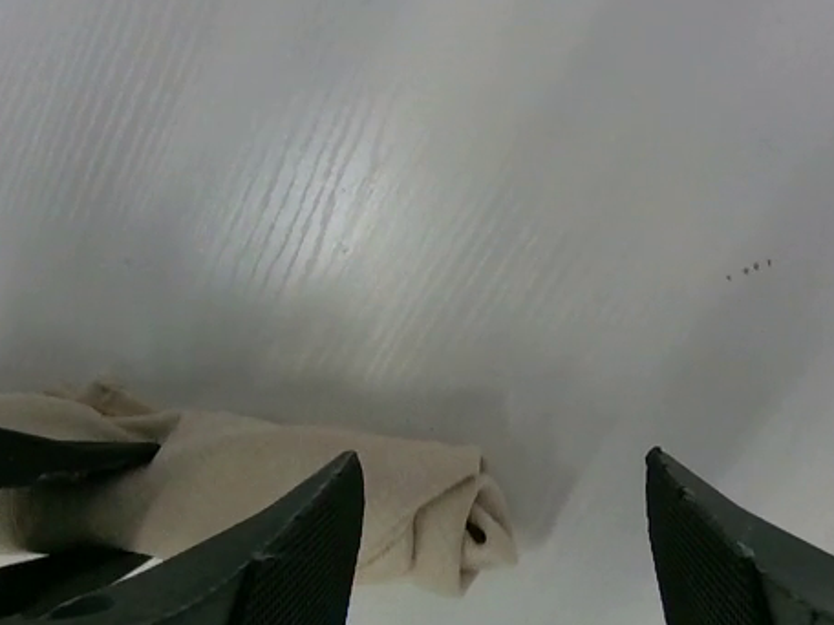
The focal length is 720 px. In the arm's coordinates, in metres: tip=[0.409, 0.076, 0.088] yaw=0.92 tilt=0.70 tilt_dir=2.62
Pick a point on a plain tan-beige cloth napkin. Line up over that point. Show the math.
Plain tan-beige cloth napkin: at (434, 510)
Going straight down, the gripper lands at: (530, 370)
Gap right in the image ≈ -0.027 m
Gap up in the image ≈ -0.038 m
Image right, in the arm's axes = (cos(yaw), sin(yaw)) = (cos(0.92), sin(0.92)) = (0.606, 0.796)
Image up, in the arm's axes = (-sin(yaw), cos(yaw)) = (-0.796, 0.606)
Move = gap right × image right + gap up × image up = -0.027 × (0.606, 0.796) + (-0.038) × (-0.796, 0.606) = (0.014, -0.045) m
Goal = tip + move = (0.409, 0.076) + (0.014, -0.045) = (0.423, 0.031) m
Length of the move = √(0.014² + (-0.045)²) = 0.047 m
Lined up before the move (within 0.02 m)? 0.047 ≥ 0.02, so no
